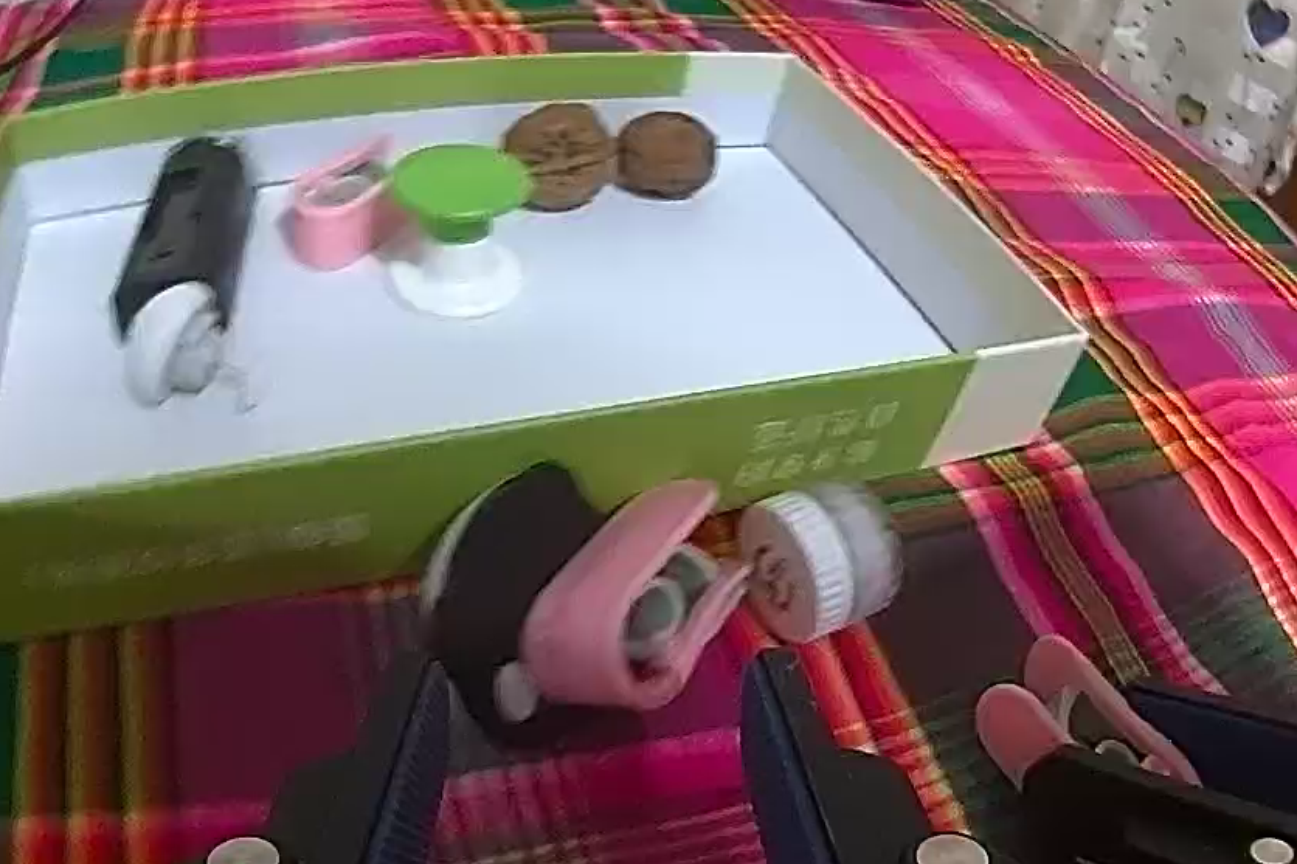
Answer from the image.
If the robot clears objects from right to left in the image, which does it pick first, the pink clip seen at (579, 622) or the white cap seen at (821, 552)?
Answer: The white cap
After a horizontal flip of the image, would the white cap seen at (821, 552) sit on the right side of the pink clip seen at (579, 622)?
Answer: No
